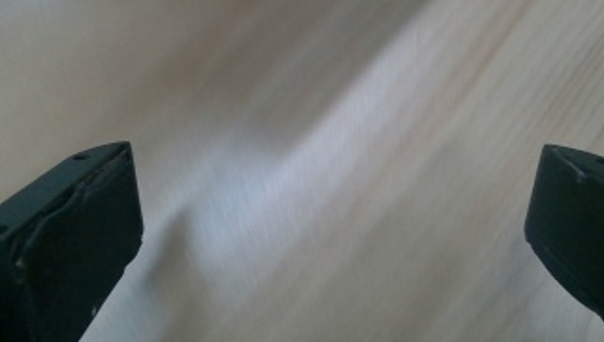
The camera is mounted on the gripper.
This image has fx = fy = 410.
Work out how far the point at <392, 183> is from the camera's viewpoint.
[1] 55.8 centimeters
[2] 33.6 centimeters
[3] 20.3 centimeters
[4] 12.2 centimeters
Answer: [4] 12.2 centimeters
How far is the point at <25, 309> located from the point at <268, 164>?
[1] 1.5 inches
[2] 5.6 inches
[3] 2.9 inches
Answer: [3] 2.9 inches
